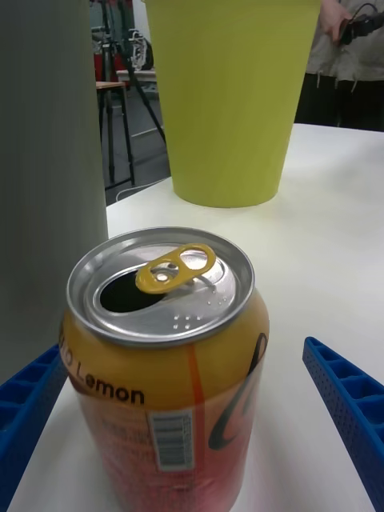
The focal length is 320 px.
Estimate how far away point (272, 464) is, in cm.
16.0
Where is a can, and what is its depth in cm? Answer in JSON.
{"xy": [164, 364], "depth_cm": 7.6}
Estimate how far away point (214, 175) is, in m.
0.395
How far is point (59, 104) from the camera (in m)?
0.151
